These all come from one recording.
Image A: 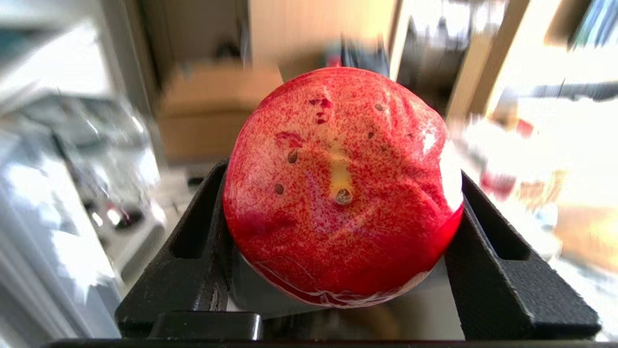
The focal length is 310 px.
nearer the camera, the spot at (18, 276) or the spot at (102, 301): spot at (18, 276)
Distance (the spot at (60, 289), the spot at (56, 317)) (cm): 2.7
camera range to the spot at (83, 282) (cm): 31.5
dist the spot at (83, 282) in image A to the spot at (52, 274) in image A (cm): 4.1
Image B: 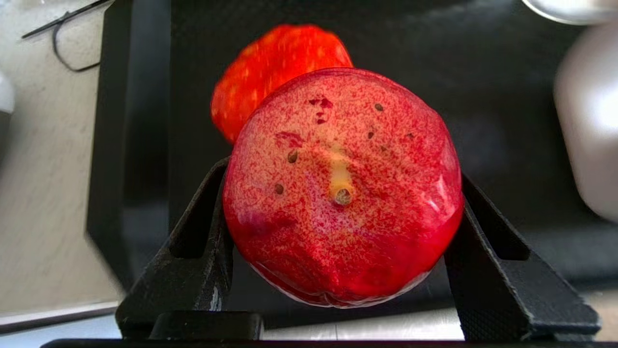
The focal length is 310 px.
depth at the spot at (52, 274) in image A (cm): 27.9
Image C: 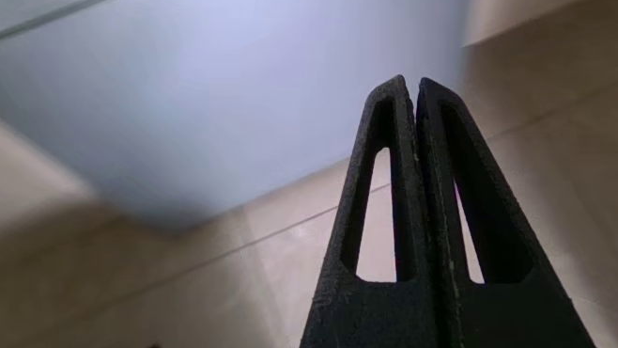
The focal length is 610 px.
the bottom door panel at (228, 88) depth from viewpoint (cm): 83.0
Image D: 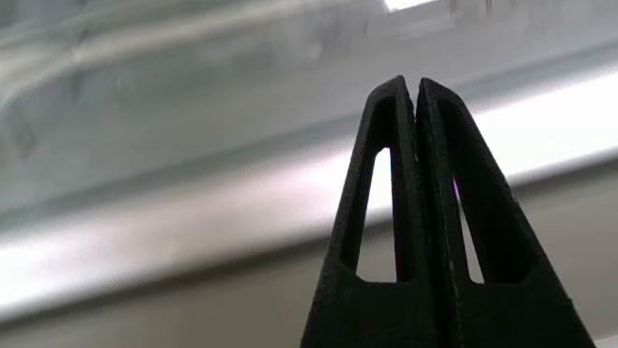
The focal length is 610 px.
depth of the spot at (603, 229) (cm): 21.9
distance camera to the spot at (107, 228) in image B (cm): 18.2
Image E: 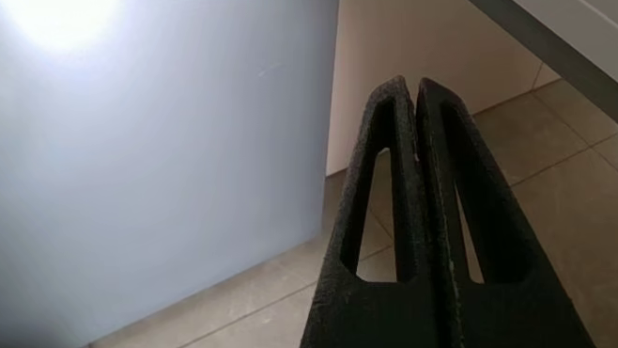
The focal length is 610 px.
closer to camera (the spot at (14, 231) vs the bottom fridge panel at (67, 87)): bottom fridge panel at (67, 87)
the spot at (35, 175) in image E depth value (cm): 80.9
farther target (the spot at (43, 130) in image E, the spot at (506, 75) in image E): spot at (506, 75) in image E
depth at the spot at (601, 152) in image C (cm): 115.6
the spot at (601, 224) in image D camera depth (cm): 21.9
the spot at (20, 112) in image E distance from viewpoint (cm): 73.1
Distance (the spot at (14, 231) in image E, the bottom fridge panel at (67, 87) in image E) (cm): 24.5
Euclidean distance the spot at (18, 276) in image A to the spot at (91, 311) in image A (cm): 9.3
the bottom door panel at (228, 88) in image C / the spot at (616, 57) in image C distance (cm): 84.4
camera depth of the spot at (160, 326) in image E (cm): 119.7
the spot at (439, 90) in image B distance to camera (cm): 19.1
